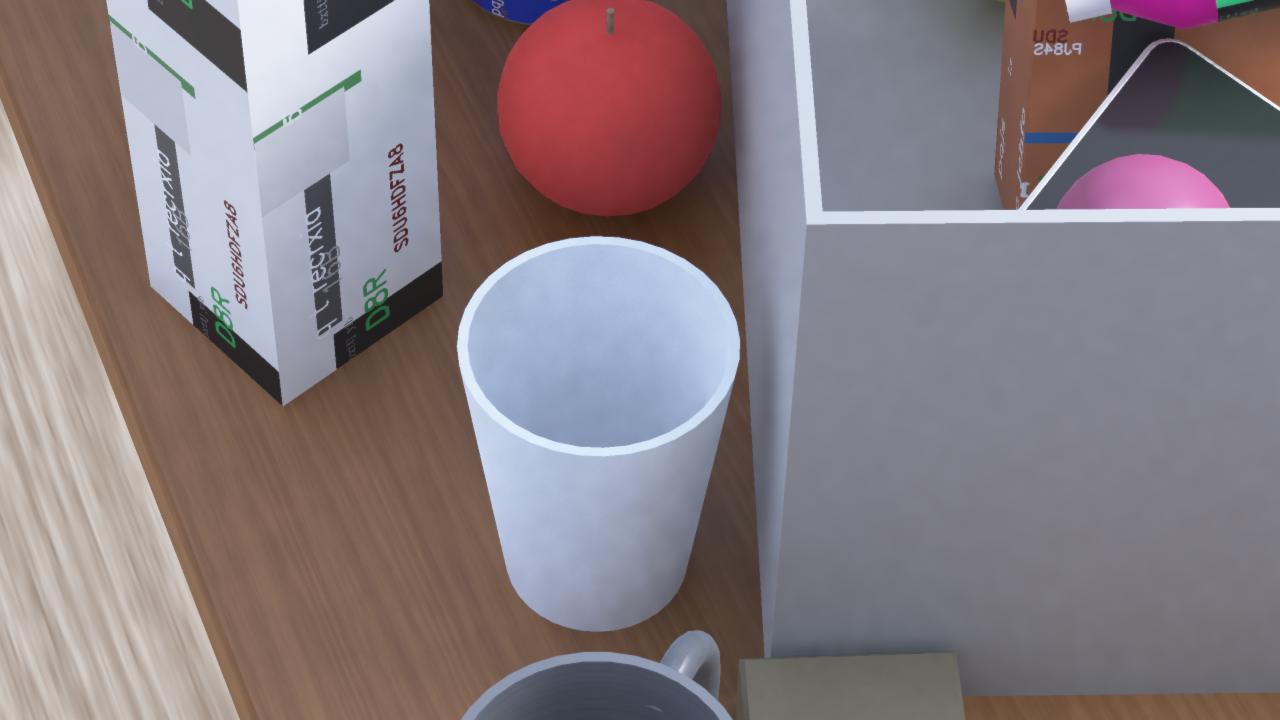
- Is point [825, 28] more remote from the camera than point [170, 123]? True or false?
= True.
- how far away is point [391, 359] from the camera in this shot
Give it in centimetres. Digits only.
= 108.9
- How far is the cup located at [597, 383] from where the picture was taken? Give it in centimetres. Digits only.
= 102.2
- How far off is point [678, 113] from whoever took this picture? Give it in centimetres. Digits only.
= 108.6
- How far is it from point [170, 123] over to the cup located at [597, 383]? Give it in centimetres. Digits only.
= 15.4
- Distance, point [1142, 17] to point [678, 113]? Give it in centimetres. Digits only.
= 16.0
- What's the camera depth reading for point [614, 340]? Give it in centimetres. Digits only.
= 100.9
